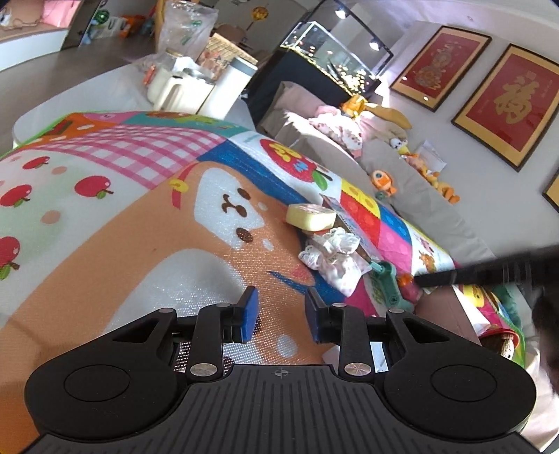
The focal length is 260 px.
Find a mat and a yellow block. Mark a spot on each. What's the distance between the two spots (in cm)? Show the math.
Mat: at (104, 223), depth ≈ 13.4 cm
Yellow block: at (310, 217), depth ≈ 25.5 cm
Offset across the image ≈ 13.8 cm
Depth offset = 25.5 - 13.4 = 12.1 cm
Straight-line distance = √(offset across the image² + depth offset²) = √(13.8² + 12.1²) = 18.4 cm
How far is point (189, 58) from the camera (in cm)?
54.9
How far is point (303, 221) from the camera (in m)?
0.256
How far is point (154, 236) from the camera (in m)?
0.152
